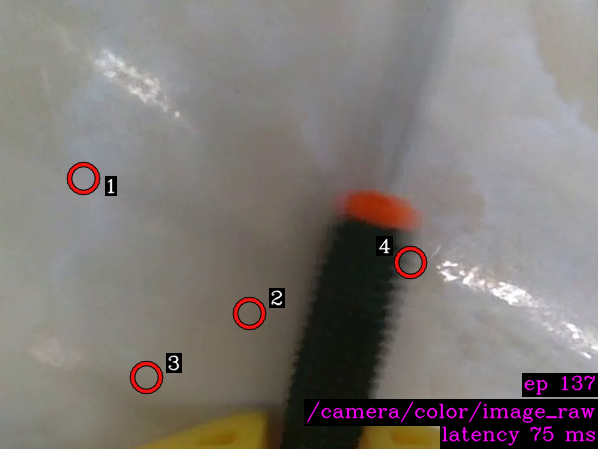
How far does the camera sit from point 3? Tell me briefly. From the viewpoint of this photo, point 3 is 89 millimetres away.
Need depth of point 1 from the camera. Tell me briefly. Point 1 sits 84 millimetres from the camera.
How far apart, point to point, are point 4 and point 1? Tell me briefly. The vector from point 4 to point 1 has a length of 53 millimetres.
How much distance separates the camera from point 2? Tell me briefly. The camera sees point 2 at a depth of 88 millimetres.
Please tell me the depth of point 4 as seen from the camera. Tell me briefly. In this image, the depth of point 4 is roughly 88 millimetres.
